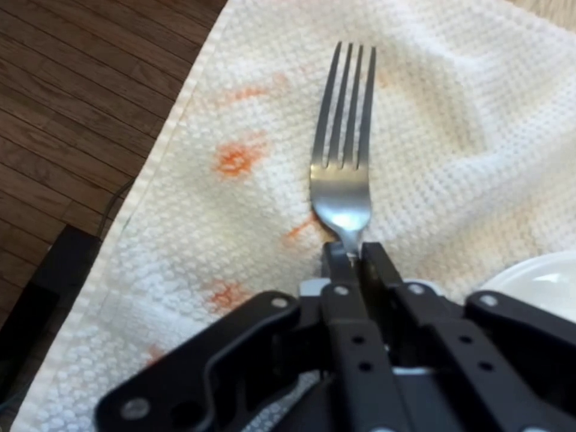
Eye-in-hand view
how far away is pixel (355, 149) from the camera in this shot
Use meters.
~0.193 m
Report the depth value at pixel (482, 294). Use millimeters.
~124 mm
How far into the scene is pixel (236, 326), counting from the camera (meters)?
~0.108 m
